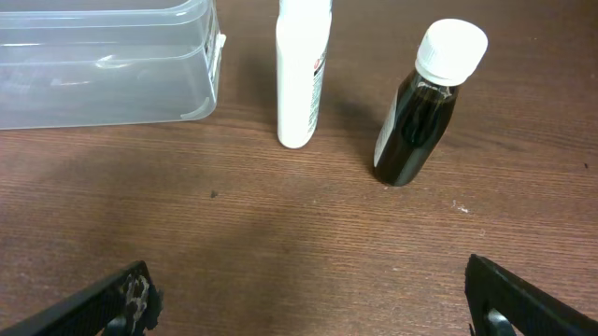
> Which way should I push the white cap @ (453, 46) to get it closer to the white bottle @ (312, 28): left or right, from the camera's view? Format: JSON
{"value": "left"}
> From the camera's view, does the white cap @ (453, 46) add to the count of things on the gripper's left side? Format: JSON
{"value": "no"}
